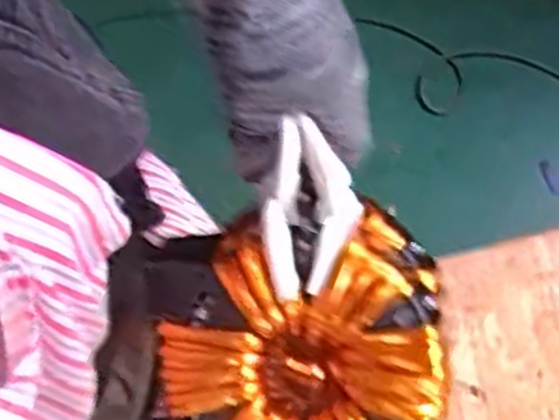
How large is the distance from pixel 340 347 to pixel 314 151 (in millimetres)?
94

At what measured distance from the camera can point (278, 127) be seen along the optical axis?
16.40 inches

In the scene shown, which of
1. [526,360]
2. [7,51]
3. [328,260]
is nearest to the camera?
[7,51]

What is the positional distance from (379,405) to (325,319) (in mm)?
46

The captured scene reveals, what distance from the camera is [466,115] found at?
1.480m

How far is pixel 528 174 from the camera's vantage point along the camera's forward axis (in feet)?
4.718

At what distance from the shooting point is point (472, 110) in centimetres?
148.0

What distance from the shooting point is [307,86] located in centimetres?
40.5

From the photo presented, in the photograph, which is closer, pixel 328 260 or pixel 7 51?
pixel 7 51

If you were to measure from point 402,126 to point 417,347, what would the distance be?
1.130 metres

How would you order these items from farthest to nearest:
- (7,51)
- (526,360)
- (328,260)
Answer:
(526,360) → (328,260) → (7,51)

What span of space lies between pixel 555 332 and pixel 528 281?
0.045m

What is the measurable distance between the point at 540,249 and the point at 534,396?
0.378ft

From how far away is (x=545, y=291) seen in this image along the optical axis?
665 mm

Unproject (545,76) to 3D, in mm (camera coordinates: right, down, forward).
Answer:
(460, -232, 1482)

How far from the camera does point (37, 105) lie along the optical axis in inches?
10.86

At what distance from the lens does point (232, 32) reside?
1.296 feet

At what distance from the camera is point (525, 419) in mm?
630

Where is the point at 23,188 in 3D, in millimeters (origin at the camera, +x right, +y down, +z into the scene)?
(-75, -6, 269)

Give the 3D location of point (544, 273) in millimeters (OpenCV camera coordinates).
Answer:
(208, 50, 668)

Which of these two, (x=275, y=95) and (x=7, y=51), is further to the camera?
(x=275, y=95)

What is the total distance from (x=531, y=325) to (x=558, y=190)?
0.818 meters
